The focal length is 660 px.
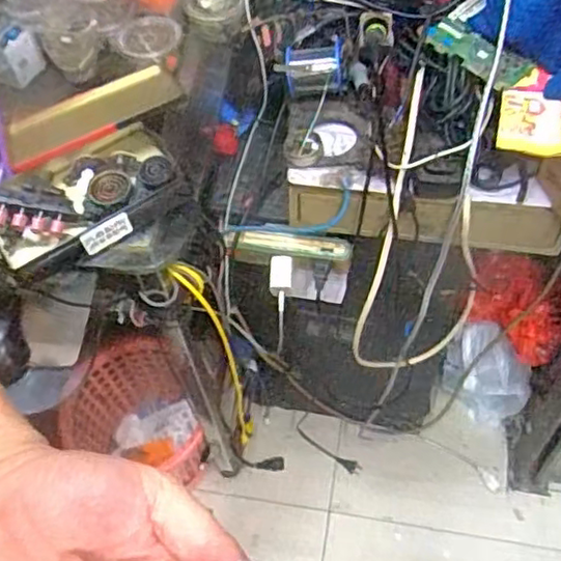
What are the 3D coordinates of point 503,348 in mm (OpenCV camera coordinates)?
(444, 136, 1318)

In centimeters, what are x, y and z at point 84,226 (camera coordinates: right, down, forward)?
(-19.7, -5.4, 66.8)

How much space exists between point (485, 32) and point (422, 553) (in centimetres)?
98.2

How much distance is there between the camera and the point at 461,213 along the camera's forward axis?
2.529 feet

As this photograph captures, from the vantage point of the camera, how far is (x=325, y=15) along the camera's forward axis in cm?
83.2

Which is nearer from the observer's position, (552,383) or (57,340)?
(57,340)

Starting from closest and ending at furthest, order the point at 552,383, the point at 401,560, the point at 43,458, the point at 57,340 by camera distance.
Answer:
1. the point at 43,458
2. the point at 57,340
3. the point at 552,383
4. the point at 401,560

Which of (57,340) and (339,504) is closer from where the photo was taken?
(57,340)

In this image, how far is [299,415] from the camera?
1.409 m

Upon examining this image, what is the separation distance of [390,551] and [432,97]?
0.915 m

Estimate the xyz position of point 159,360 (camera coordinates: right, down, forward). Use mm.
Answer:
(-229, 151, 1256)

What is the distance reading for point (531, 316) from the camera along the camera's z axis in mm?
1093

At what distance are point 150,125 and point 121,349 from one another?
2.062 ft

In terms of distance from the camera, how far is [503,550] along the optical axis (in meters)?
1.288

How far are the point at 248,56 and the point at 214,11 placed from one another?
68mm

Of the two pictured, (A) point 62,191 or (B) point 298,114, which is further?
(B) point 298,114

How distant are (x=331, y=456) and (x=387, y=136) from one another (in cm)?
82.2

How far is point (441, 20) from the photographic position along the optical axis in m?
0.740

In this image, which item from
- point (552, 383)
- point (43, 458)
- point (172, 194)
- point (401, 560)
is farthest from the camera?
point (401, 560)

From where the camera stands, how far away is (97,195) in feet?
2.203

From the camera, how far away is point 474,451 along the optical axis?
1379mm

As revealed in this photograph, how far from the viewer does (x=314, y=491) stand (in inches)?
53.15

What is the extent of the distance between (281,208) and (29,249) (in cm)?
33.7
